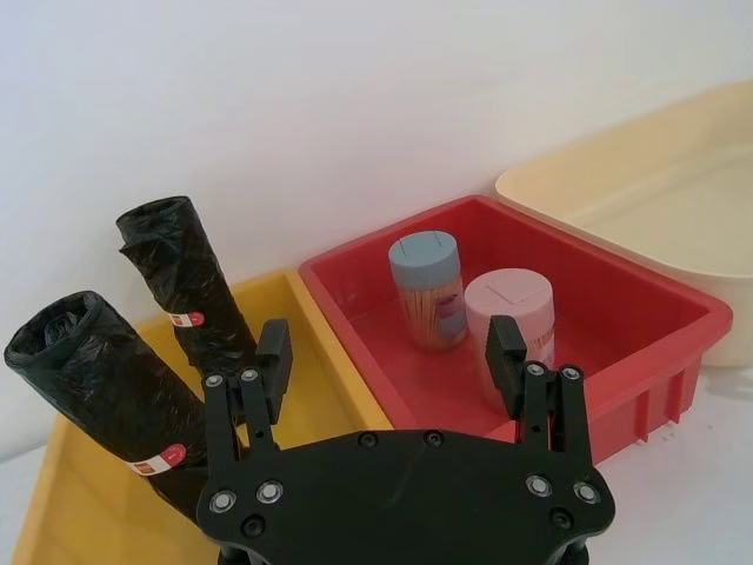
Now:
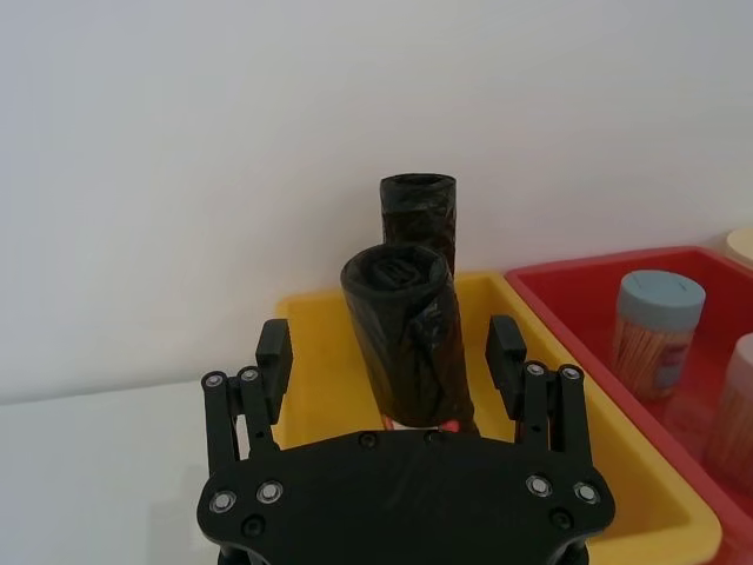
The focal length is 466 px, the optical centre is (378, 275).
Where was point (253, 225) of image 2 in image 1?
[21, 287]
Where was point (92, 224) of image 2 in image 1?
out of view
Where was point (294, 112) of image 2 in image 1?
[20, 166]
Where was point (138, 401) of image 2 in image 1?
out of view
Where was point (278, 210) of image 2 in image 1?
[43, 266]
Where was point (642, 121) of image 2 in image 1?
[393, 93]
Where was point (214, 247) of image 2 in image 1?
out of view
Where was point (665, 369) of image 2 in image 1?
[445, 320]
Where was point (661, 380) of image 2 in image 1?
[447, 331]
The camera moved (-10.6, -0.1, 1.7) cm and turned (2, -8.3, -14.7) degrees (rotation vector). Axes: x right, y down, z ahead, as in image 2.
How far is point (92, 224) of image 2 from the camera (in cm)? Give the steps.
Same point in image 1: out of view, so can't triangulate
Depth by eye ≈ 31.5 cm
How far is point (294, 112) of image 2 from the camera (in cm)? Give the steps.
Same point in image 1: (20, 166)
Lens distortion: small
With the camera's turn undone = (20, 166) rotated by (-2, 8.3, 14.7) degrees = (152, 121)
Parallax in x = 152 - 294 = -142 px
Pixels from centre = 152 - 378 = -226 px
Depth = (focal length × move right - pixels from centre × move ahead) / parallax = (466 × (-10.6) - (-226) × 1.7) / (-142) = (-4939.6 - (-384.2)) / (-142) = -4555.4 / (-142) = 32.1 cm
